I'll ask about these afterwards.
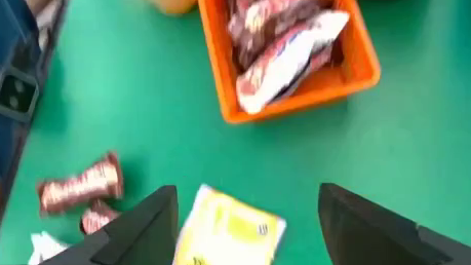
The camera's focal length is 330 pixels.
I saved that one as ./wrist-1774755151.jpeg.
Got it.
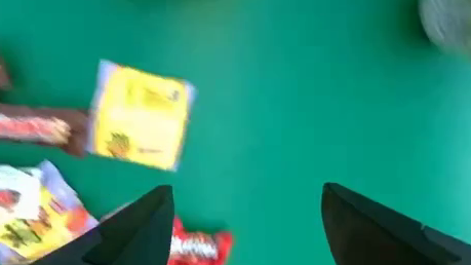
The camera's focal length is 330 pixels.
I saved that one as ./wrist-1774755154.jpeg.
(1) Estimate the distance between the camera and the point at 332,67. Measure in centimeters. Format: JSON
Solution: {"answer_cm": 34}
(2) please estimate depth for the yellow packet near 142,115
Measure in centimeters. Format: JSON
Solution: {"answer_cm": 28}
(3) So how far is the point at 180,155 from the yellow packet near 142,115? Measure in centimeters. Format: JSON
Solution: {"answer_cm": 5}
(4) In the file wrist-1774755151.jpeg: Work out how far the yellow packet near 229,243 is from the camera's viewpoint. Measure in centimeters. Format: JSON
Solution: {"answer_cm": 27}
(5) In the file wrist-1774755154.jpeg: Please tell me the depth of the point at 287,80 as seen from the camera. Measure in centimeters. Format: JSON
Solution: {"answer_cm": 33}
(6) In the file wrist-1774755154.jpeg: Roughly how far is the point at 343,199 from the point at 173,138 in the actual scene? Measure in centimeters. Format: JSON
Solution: {"answer_cm": 22}
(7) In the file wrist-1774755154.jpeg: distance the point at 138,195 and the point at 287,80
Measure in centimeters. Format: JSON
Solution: {"answer_cm": 18}
